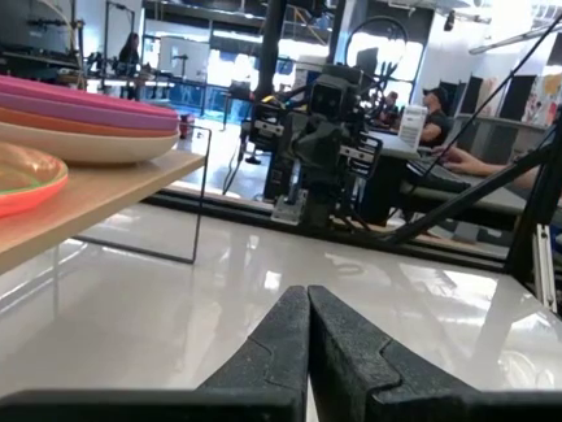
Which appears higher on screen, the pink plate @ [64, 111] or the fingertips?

The pink plate @ [64, 111].

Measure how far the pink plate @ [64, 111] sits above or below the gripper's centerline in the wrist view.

Up: 38 millimetres.

